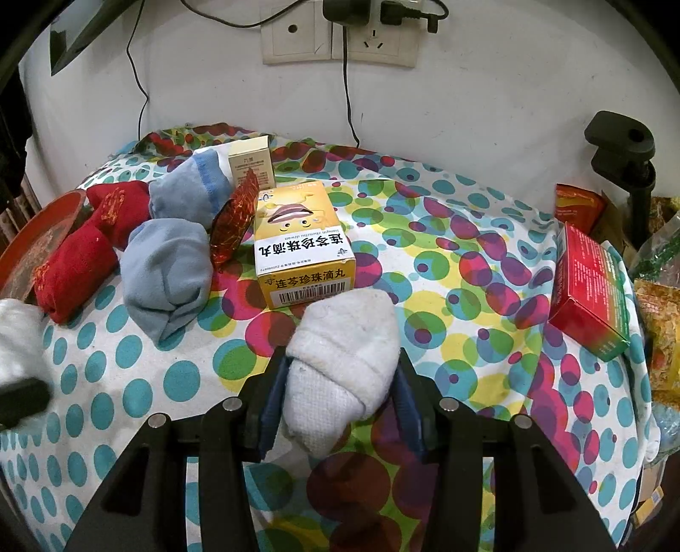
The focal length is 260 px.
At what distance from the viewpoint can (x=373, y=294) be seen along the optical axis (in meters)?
0.11

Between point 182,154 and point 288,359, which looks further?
point 182,154

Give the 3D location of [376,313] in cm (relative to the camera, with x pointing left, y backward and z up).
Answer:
(-1.5, -10.3, -1.0)

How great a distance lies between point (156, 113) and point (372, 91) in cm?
35.9

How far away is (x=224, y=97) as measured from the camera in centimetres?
25.0

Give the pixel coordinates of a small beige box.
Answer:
(251,163)

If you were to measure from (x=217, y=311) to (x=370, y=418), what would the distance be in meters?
0.10

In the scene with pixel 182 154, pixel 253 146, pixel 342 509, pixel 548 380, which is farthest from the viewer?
pixel 182 154

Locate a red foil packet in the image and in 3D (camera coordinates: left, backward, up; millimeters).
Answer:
(233,221), at (62, -140, 39)

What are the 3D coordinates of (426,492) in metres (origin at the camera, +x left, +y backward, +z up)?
(-0.037, -0.082, -0.087)

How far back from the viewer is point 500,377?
0.366ft

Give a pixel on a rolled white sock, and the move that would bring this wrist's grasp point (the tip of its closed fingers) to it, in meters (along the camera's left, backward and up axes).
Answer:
(340, 361), offset (0.001, 0.036, 0.010)

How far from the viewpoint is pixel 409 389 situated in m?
0.09

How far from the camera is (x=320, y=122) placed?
25.5 centimetres

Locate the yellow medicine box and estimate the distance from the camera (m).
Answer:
[304, 246], 0.134 m

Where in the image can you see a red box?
(590, 293)

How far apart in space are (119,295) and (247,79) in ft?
0.91

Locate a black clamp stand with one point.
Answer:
(624, 161)

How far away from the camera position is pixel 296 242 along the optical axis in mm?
136

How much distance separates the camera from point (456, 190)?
23.3cm

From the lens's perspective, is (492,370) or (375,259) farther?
(375,259)

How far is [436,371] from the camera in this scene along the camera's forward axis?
0.12 m
